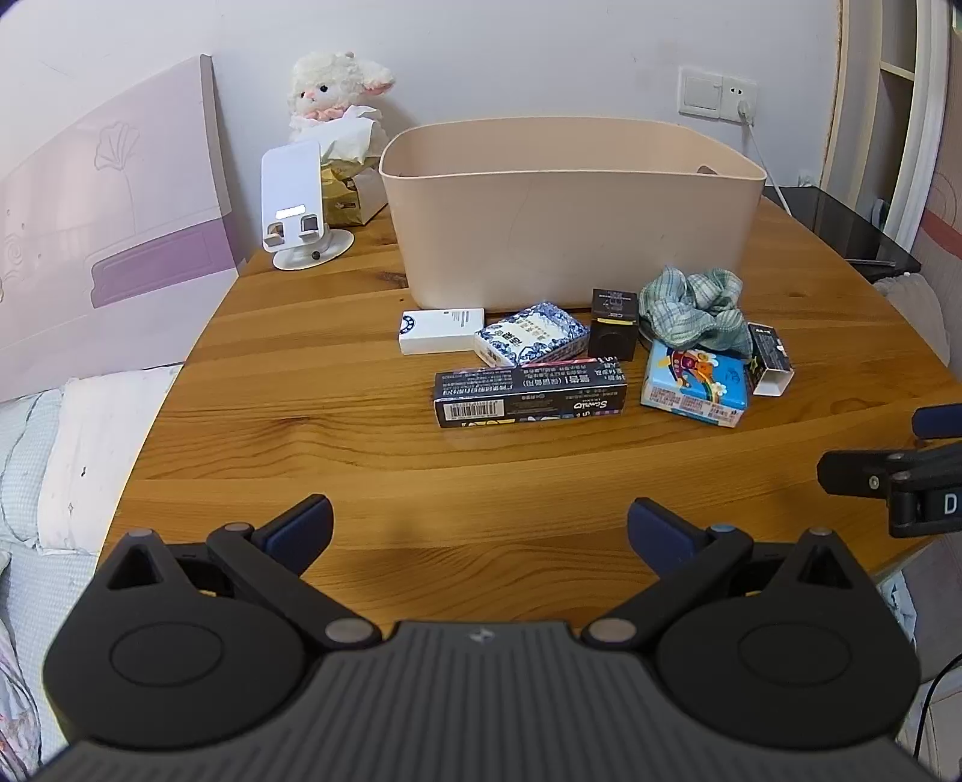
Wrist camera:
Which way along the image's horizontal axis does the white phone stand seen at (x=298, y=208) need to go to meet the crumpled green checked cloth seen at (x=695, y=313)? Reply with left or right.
right
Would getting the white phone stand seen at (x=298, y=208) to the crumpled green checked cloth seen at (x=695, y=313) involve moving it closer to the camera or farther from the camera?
closer
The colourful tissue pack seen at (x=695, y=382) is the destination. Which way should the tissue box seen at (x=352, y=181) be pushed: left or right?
right
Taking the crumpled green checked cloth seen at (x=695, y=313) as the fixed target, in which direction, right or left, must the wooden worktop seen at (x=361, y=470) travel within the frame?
right
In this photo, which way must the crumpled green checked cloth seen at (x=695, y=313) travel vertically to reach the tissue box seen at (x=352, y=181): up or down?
up
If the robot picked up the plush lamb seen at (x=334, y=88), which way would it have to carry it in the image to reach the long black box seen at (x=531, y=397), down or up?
down
